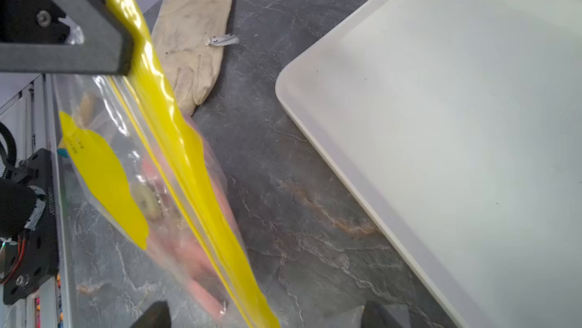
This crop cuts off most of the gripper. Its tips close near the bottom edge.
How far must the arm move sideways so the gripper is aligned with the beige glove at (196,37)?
95 mm to the left
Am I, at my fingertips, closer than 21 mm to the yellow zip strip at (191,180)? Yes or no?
no
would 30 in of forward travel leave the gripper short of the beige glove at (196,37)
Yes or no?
no
